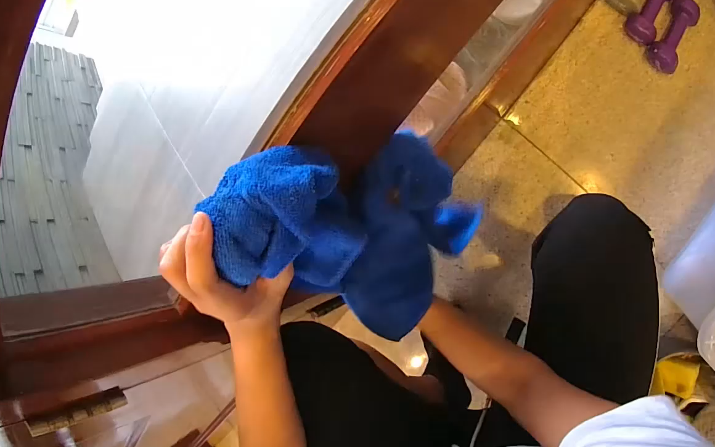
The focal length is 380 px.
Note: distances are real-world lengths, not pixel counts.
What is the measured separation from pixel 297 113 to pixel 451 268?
1.809ft

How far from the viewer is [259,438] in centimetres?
31.3

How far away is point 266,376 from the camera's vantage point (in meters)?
0.309

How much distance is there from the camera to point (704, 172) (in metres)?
0.468

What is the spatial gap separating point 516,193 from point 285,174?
21.27 inches

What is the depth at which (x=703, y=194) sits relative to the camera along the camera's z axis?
47.7 cm

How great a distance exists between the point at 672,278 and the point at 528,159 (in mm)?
357

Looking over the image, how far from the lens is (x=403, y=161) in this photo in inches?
14.39

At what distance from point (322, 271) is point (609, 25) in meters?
0.677

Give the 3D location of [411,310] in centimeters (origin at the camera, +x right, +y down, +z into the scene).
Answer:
(6.2, 10.4, 43.4)

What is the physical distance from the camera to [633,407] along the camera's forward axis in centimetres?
20.8

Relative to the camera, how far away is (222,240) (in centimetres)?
21.0

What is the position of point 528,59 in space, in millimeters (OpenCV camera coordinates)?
(320, -304, 607)

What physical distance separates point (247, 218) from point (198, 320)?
0.569ft

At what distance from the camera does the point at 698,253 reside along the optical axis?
0.426 meters

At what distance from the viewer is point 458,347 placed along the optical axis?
382 mm

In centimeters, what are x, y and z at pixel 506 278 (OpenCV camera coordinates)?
(27.8, 10.9, 67.1)

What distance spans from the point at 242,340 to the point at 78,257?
1578 millimetres
